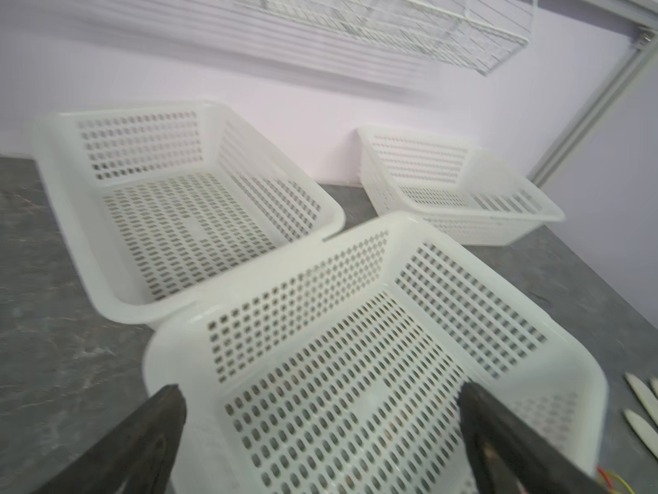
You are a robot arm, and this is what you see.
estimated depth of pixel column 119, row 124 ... 39.0cm
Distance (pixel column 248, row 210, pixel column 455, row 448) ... 39.6cm
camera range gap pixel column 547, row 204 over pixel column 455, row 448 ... 24.9cm
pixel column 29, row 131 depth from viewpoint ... 29.8cm
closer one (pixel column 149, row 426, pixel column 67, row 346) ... Pixel column 149, row 426
